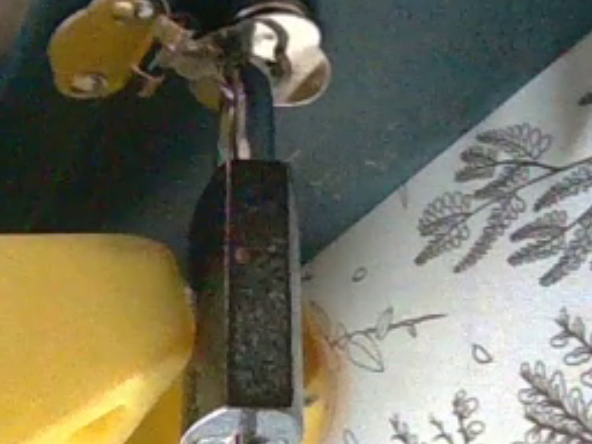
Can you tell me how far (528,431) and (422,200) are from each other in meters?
0.044

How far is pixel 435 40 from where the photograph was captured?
0.406ft

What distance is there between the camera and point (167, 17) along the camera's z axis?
105mm

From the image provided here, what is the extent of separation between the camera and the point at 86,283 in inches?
3.84

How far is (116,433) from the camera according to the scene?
0.099m

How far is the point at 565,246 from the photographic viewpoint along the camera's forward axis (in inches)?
5.08

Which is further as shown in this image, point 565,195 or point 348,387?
point 348,387

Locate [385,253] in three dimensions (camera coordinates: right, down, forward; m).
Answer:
(0.016, 0.005, 0.165)

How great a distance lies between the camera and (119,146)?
0.431ft

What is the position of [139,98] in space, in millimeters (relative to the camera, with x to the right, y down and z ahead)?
(-21, -17, 121)

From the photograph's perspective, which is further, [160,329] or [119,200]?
[119,200]

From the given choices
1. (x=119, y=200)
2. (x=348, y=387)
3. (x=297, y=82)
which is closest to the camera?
(x=297, y=82)

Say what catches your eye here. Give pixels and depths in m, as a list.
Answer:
- padlock (248, 271): 0.093 m
- key (243, 438): 0.092 m

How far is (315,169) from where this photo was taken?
15.1cm

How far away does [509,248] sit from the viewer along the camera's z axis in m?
0.138

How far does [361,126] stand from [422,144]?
0.014 metres

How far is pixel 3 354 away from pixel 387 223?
0.087 meters

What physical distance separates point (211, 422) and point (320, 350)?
9.0 centimetres
